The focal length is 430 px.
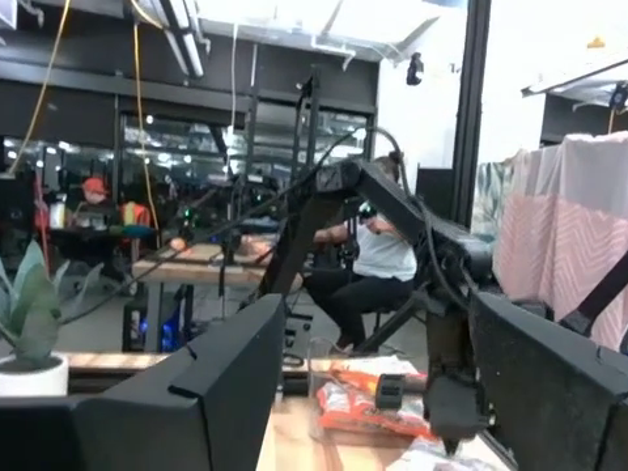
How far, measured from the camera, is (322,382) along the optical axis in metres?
0.680

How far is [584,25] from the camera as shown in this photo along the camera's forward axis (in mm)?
3386

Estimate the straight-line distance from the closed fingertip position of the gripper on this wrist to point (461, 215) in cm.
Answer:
75.5

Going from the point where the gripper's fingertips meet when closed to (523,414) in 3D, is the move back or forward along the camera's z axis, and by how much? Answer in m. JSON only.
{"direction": "back", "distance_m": 0.031}

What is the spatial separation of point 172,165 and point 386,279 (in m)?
3.001

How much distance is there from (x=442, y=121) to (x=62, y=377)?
4.586 metres

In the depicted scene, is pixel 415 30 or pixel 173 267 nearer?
pixel 173 267

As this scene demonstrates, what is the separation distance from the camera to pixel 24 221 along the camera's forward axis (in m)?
3.905

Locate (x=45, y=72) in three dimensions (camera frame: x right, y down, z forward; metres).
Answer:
(-2.638, -1.601, 4.293)

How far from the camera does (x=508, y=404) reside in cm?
8.4

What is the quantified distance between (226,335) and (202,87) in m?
4.883

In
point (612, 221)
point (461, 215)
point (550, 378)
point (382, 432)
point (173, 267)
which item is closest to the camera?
point (550, 378)

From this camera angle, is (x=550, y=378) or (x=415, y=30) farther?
(x=415, y=30)

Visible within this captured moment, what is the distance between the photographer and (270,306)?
97mm

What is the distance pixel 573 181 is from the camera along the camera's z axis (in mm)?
2873

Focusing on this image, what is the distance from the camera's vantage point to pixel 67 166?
164.07 inches

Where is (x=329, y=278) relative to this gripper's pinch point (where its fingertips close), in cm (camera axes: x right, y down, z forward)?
(7.5, 23.1, 238.6)

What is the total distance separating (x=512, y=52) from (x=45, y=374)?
4355 millimetres

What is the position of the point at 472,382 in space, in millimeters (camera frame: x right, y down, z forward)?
(174, 161, 452)

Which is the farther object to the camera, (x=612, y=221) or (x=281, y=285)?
(x=612, y=221)

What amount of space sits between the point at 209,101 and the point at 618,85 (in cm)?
460.2

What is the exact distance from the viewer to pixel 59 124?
14.073ft

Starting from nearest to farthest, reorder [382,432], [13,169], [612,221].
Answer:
[382,432]
[612,221]
[13,169]

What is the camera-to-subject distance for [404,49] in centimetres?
460.1

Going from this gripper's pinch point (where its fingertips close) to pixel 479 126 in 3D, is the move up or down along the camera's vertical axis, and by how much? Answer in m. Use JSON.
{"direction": "up", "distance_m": 0.233}

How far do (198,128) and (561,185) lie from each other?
3476 millimetres

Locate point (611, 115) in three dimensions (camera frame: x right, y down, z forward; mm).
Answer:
(3562, -1434, 4843)
